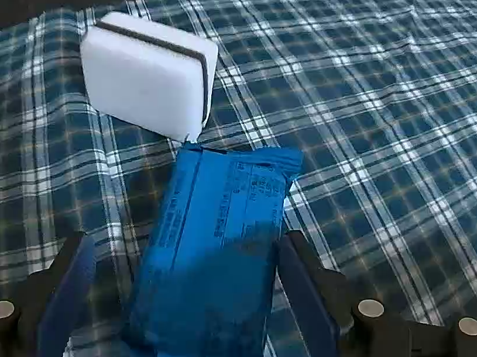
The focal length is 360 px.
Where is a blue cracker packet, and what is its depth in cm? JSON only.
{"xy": [203, 284], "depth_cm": 11.0}
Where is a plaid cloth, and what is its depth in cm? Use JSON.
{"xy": [460, 152], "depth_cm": 17.1}
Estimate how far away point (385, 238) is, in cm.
14.3
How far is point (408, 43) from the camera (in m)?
0.232
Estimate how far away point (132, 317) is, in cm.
10.5
